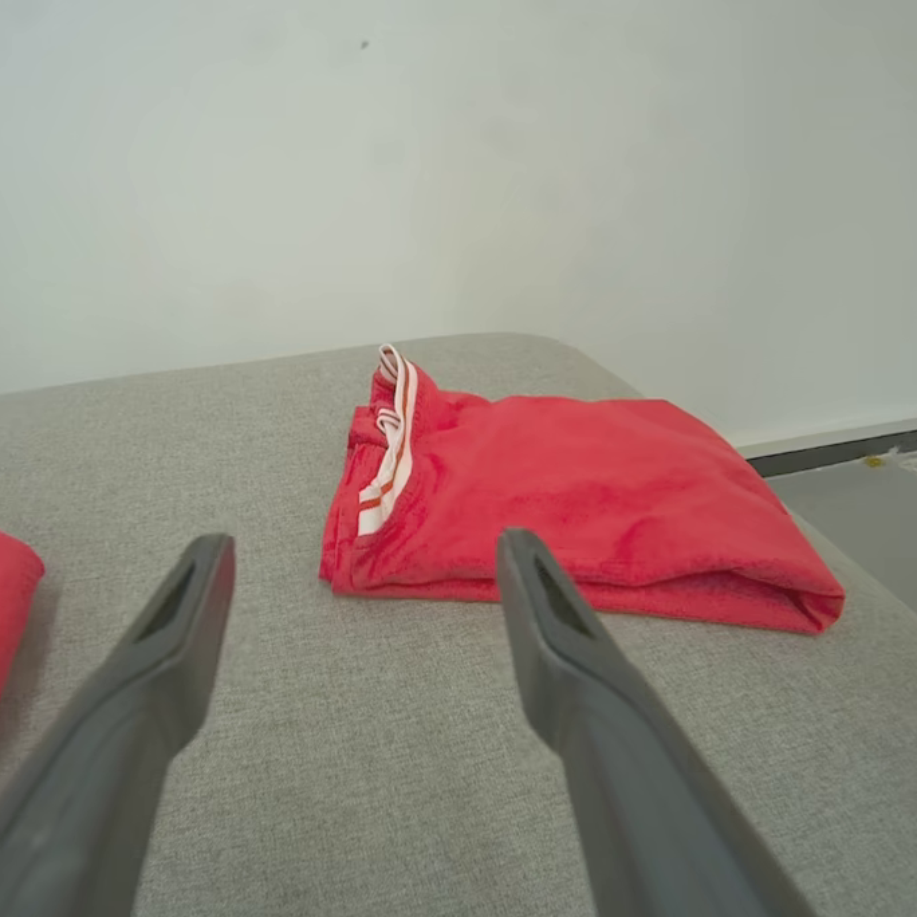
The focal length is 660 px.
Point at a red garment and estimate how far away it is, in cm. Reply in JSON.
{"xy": [676, 540], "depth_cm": 27.1}
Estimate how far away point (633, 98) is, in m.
0.62
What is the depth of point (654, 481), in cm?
30.4
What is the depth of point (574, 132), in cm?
62.7
